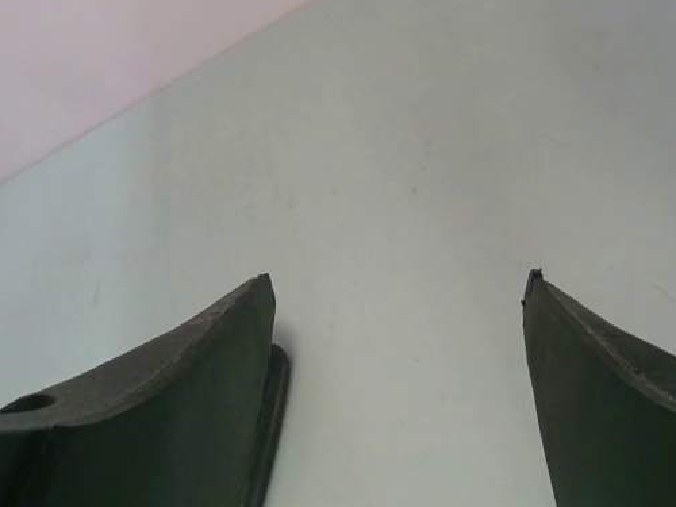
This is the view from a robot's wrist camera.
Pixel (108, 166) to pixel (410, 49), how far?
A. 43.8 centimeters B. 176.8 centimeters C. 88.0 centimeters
A
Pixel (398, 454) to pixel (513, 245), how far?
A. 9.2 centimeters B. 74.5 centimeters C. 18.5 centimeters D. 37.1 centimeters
C
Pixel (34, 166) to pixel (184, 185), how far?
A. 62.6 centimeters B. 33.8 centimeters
B
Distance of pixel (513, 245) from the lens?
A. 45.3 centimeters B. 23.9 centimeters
A
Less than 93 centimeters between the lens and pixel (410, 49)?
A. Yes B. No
A
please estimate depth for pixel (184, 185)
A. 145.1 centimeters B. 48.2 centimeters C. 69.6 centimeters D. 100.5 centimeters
C
